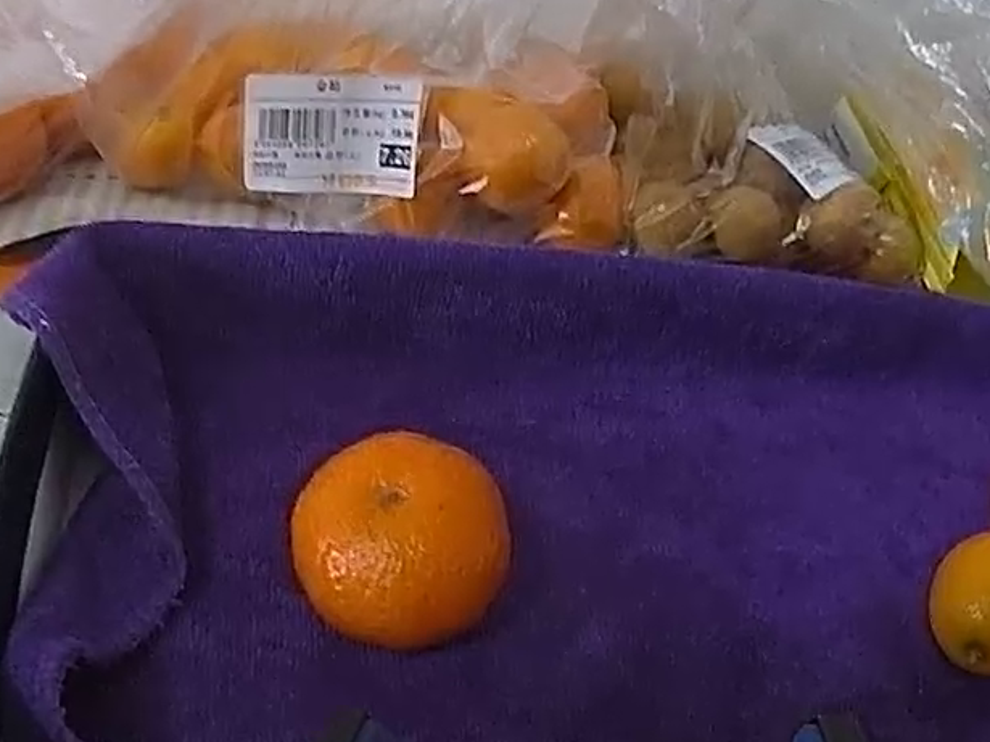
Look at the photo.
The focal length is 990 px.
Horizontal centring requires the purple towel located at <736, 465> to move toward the left.
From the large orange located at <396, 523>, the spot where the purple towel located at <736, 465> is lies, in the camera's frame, 3 inches to the right, 0 inches up and 3 inches forward.
